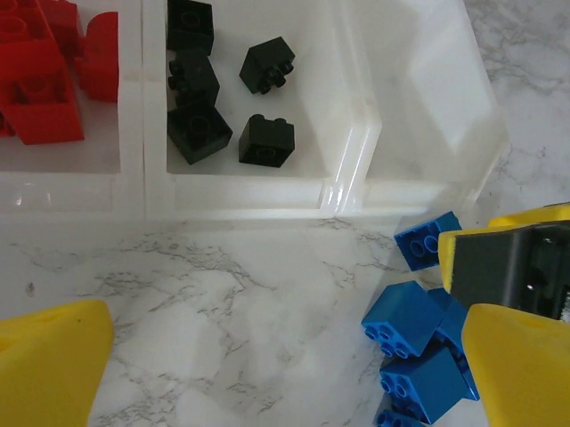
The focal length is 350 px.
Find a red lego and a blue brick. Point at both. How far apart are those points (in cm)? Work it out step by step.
Red lego: pixel (98, 64), depth ≈ 20.7 cm
Blue brick: pixel (403, 319), depth ≈ 22.5 cm
Gap in the image plane ≈ 24.6 cm
Depth gap = 22.5 − 20.7 = 1.8 cm
Distance = √(gap in the image plane² + depth gap²) = √(24.6² + 1.8²) = 24.7 cm
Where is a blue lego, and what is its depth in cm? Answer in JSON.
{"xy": [416, 242], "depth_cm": 25.2}
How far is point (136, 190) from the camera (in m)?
0.180
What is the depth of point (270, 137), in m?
0.231
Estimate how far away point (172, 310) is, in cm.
21.0
